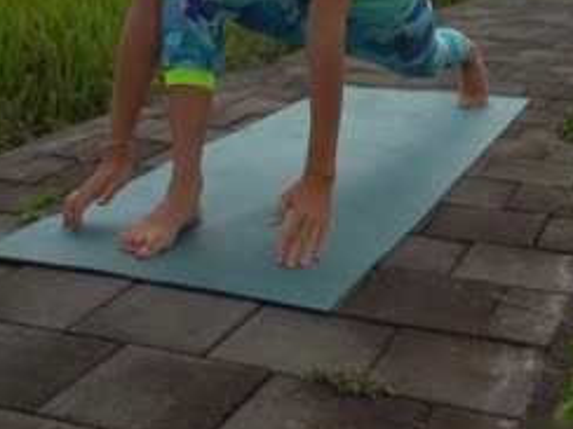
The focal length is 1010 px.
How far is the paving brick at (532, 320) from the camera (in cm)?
152.6
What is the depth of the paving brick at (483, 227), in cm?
195.1
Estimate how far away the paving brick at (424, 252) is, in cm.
179.8
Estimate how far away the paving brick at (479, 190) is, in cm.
216.0
